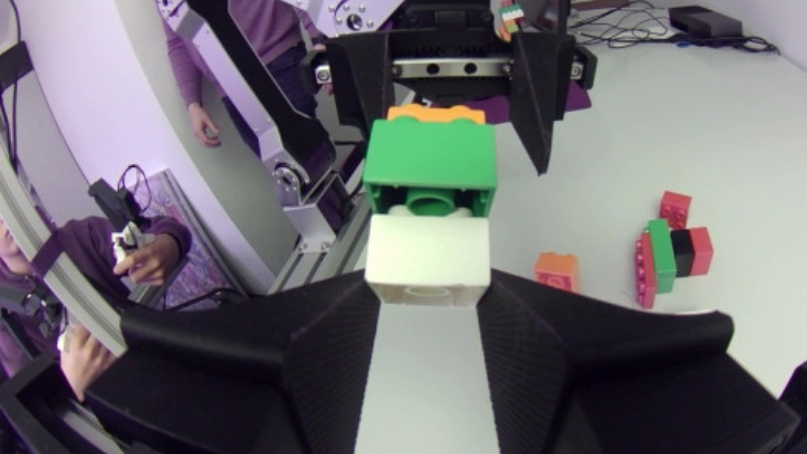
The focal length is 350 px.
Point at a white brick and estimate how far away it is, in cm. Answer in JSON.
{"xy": [428, 253], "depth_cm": 9.7}
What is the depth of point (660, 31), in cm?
77.2
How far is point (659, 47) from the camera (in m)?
0.691
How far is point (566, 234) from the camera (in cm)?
35.6
